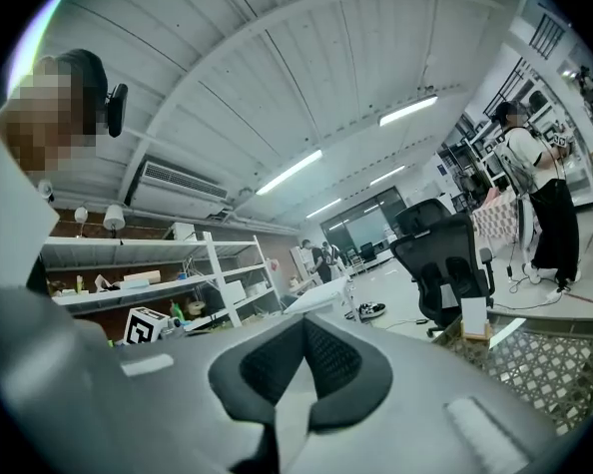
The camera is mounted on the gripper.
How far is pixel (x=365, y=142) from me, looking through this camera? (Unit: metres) About 2.64m
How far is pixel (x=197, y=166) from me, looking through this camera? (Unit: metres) About 1.77m
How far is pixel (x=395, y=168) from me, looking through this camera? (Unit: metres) About 3.76m
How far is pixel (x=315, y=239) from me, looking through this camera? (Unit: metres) About 5.42m
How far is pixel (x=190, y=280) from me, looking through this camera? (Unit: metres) About 1.30m
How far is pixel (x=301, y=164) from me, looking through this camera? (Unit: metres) About 2.10m
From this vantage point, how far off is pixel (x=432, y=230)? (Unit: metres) About 0.63m
